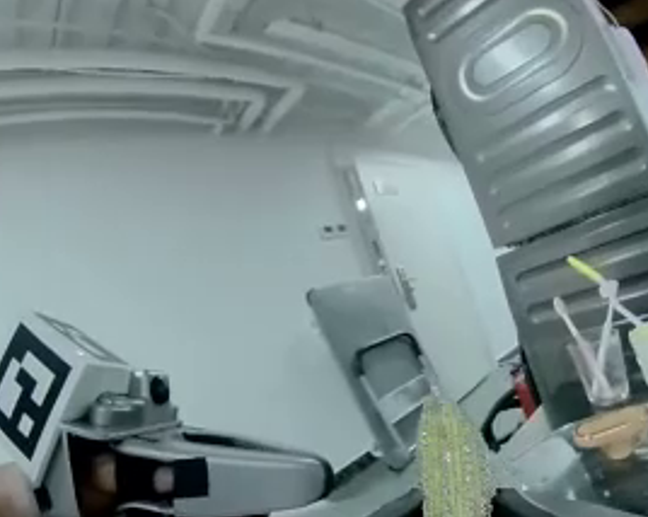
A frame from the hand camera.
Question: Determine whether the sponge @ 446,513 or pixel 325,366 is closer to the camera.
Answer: the sponge @ 446,513

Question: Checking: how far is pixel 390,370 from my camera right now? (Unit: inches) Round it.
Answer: around 80 inches

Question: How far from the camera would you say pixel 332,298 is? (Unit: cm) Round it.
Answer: around 210 centimeters

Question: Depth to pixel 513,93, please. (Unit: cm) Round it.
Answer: around 80 centimeters

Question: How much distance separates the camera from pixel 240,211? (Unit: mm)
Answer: around 2216 millimeters

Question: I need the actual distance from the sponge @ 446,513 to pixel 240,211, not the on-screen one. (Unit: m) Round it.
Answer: around 2.22 meters

